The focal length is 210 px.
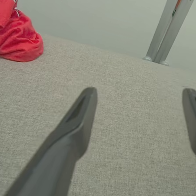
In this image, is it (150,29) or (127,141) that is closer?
(127,141)

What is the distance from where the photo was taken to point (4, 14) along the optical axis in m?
0.305

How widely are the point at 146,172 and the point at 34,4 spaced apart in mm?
633

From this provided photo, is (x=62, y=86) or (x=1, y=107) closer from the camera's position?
(x=1, y=107)

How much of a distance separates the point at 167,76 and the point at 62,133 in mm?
348

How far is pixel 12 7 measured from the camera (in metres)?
0.319

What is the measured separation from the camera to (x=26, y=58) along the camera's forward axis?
32.3 centimetres

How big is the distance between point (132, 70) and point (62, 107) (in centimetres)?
16.6

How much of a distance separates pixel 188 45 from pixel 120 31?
243mm

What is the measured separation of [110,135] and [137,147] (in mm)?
34

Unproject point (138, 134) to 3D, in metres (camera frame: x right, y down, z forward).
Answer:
(0.050, 0.044, 0.257)

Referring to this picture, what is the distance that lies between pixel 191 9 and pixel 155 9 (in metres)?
0.116

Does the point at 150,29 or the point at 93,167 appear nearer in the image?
the point at 93,167

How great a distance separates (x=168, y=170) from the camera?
22.6 centimetres

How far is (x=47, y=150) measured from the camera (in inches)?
2.87

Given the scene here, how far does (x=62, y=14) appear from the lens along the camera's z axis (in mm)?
683

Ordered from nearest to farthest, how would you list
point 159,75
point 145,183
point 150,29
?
point 145,183 < point 159,75 < point 150,29

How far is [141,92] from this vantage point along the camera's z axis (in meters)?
0.324

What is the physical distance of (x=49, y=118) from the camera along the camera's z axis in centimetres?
25.1

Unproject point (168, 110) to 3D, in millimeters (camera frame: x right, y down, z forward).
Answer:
(104, 19, 302)

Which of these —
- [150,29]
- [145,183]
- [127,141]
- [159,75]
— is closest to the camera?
[145,183]

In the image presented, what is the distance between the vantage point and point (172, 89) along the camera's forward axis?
0.355m

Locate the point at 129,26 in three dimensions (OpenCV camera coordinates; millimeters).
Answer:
(103, -237, 679)
